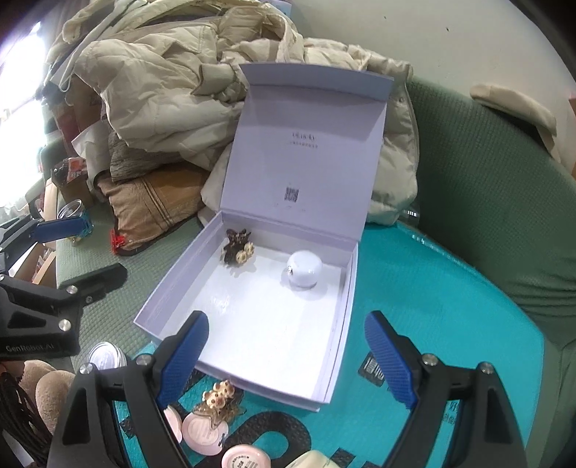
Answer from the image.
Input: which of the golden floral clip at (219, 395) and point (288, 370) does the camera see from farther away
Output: Out of the golden floral clip at (219, 395) and point (288, 370), the one further from the camera is point (288, 370).
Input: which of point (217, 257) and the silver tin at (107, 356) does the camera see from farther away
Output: Out of point (217, 257) and the silver tin at (107, 356), the one further from the camera is point (217, 257).
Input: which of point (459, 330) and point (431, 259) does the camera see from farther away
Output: Out of point (459, 330) and point (431, 259), the one further from the camera is point (431, 259).
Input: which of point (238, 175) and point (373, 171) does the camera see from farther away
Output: Out of point (238, 175) and point (373, 171), the one further from the camera is point (238, 175).
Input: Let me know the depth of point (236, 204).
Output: The depth at point (236, 204) is 34.2 cm.
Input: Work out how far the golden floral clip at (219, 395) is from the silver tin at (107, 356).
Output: The Euclidean distance from the golden floral clip at (219, 395) to the silver tin at (107, 356) measures 15.7 cm.
